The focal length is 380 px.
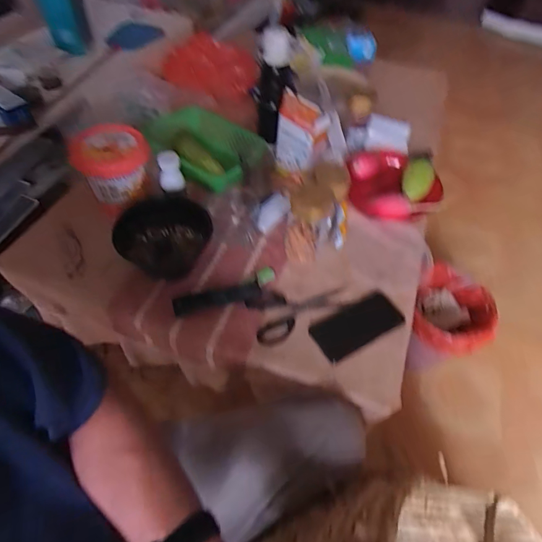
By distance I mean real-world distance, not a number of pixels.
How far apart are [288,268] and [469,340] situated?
1.651 ft

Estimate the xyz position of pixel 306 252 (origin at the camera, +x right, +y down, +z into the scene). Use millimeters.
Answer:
(67, -35, 716)

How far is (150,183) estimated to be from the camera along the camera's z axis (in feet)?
2.458

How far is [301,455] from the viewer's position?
0.492 meters

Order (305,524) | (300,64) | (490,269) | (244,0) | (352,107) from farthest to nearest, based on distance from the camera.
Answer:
(244,0)
(490,269)
(300,64)
(352,107)
(305,524)

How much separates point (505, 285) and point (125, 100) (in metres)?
1.216

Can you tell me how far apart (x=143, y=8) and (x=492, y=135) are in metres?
1.488

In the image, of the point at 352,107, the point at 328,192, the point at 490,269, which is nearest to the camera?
the point at 328,192

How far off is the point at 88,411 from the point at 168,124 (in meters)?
0.726

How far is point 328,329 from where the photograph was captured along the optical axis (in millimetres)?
648

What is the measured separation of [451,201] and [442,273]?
0.406m

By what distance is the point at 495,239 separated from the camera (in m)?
1.303

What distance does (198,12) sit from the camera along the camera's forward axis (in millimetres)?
1317

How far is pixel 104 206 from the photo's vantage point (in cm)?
74.7

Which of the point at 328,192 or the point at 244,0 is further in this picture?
the point at 244,0

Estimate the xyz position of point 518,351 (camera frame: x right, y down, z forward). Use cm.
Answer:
(72.1, 23.3, 111.0)

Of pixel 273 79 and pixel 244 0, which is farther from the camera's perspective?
pixel 244 0

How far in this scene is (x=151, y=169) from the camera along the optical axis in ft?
2.412

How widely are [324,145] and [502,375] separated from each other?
838 millimetres

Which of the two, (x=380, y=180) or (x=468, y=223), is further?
(x=468, y=223)

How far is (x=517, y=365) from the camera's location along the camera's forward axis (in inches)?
42.94

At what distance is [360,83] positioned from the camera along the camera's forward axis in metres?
0.940

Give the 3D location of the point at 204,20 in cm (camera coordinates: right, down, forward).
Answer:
(-23.3, -87.6, 133.5)
